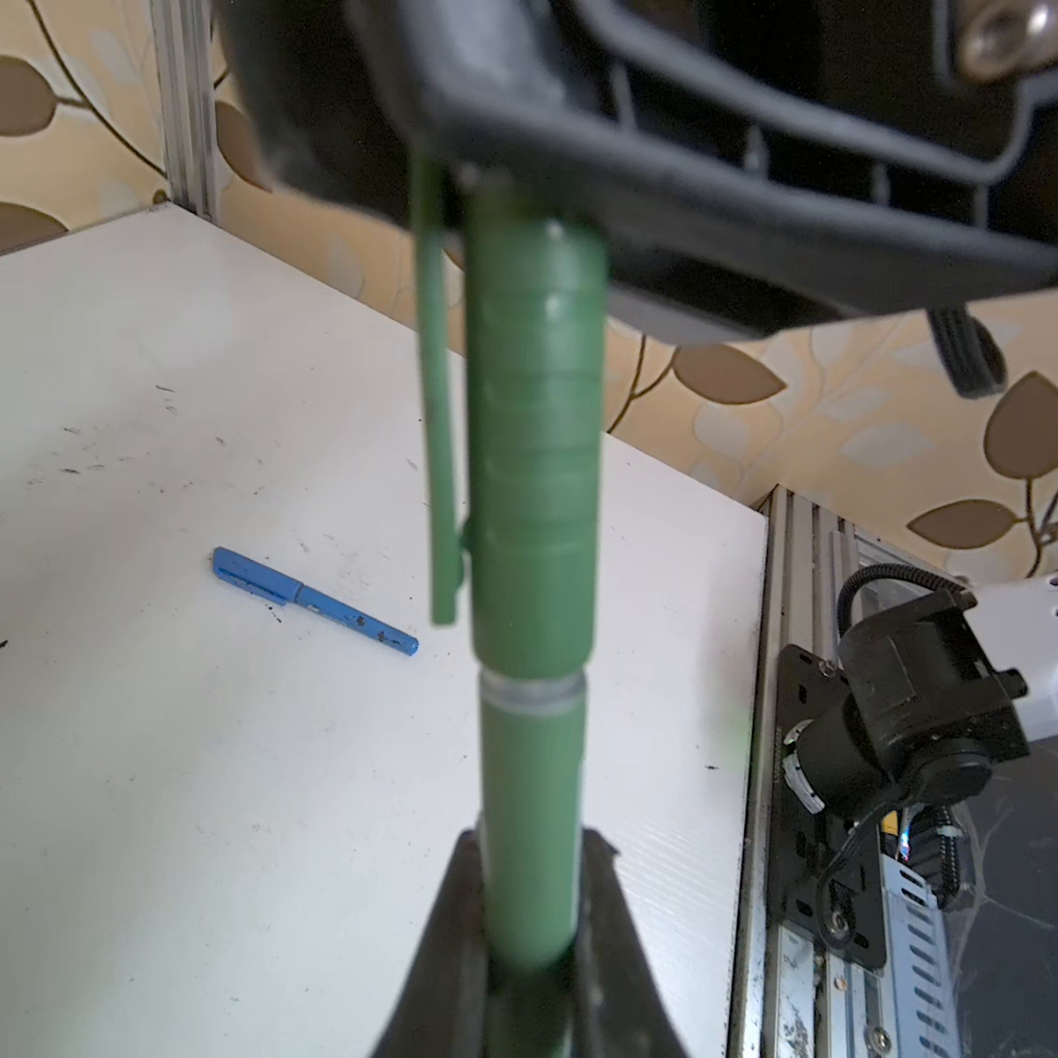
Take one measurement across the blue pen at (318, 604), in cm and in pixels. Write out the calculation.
Physical size ≈ 13.7 cm
Opposite edges: (213, 559), (417, 647)
Apparent size = √((417 − 213)² + (647 − 559)²) = 222 px
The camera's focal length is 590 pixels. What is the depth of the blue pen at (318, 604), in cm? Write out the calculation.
Distance = focal length × physical size ÷ apparent size = 590 × 13.7 ÷ 222 = 36.4 cm
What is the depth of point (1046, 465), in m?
0.545
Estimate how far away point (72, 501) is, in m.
0.374
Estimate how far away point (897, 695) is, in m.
0.316
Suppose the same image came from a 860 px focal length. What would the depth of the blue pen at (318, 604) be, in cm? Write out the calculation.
Distance = focal length × physical size ÷ apparent size = 860 × 13.7 ÷ 222 = 53.1 cm
